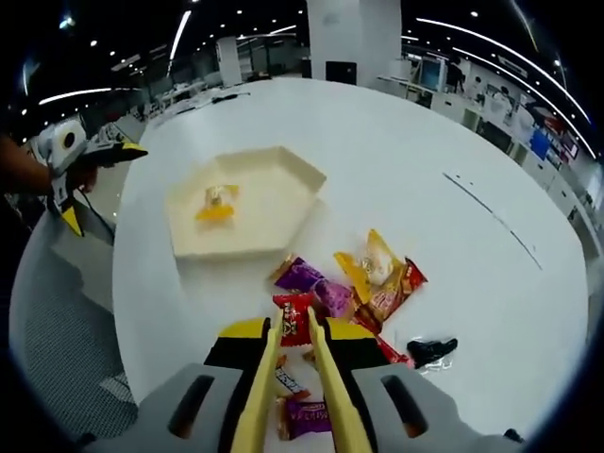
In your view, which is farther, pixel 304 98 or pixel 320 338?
pixel 304 98

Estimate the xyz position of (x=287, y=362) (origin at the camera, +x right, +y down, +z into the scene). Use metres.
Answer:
(-0.009, 0.109, 0.139)

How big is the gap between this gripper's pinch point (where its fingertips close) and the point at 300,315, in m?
0.01

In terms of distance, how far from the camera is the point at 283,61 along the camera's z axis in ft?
13.62

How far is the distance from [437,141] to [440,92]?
1834mm

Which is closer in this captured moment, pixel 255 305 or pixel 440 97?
pixel 255 305

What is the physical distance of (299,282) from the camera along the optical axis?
17.2cm

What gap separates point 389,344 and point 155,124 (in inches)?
53.00

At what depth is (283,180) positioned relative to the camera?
288mm

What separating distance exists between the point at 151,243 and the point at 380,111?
724mm

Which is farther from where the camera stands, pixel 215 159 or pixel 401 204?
pixel 215 159

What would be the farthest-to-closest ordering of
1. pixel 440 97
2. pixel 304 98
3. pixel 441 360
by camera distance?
pixel 440 97 → pixel 304 98 → pixel 441 360

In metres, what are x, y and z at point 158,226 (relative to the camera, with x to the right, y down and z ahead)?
(-0.218, -0.007, 0.256)

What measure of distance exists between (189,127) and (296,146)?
19.29 inches

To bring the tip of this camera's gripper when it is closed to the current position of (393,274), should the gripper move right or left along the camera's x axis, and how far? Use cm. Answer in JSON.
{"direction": "right", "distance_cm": 7.8}

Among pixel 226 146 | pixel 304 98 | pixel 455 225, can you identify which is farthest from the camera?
pixel 304 98

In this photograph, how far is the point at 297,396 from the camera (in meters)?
0.11

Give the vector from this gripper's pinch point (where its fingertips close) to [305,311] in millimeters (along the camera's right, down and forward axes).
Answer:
(-6, 2, 7)

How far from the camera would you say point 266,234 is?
0.735 ft

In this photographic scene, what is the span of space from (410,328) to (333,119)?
20.40 inches

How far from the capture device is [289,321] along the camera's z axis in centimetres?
13.1

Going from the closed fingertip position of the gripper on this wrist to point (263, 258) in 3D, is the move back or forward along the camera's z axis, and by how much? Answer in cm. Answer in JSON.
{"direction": "forward", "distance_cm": 8.2}

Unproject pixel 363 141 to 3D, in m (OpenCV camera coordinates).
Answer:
(0.142, -0.194, 0.382)

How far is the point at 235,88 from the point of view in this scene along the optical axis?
1144 millimetres

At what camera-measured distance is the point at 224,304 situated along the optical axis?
178mm

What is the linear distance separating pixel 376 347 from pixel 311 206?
0.20m

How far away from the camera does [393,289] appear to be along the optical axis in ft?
0.52
